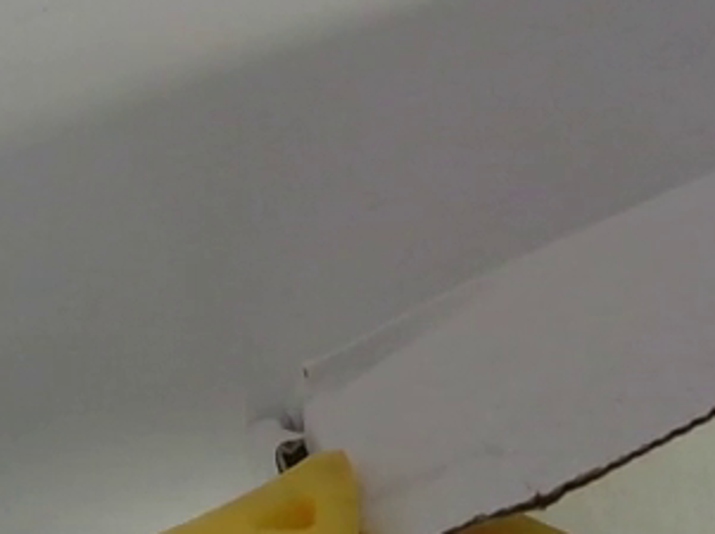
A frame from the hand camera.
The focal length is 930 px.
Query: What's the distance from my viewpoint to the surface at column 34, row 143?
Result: 8.2 inches
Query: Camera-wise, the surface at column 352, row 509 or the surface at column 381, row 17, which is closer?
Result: The surface at column 352, row 509
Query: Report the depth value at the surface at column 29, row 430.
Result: 7.8 inches
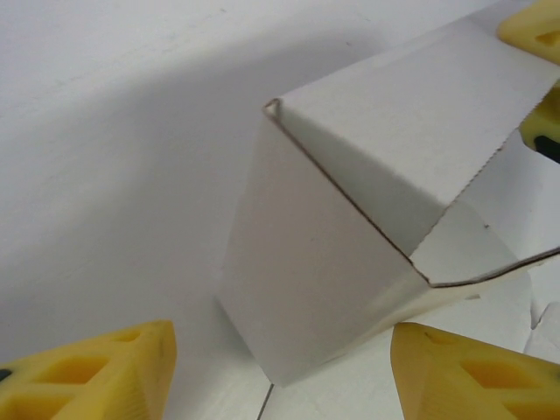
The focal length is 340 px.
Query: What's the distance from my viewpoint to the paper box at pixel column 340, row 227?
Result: 2.6 inches
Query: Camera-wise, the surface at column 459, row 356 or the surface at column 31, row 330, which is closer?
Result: The surface at column 459, row 356
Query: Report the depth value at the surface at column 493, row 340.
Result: 8.1 inches
